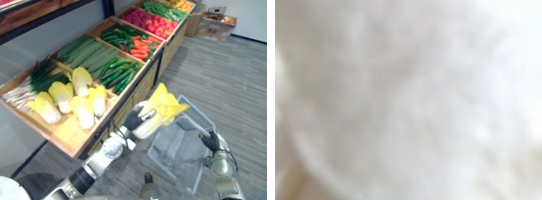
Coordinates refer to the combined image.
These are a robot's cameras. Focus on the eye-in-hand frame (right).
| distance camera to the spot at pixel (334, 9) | 0.084 meters |
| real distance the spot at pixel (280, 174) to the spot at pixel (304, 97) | 0.028 meters |
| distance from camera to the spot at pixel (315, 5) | 0.083 meters |
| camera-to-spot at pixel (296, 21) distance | 0.083 meters |
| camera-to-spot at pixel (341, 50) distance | 0.085 meters |
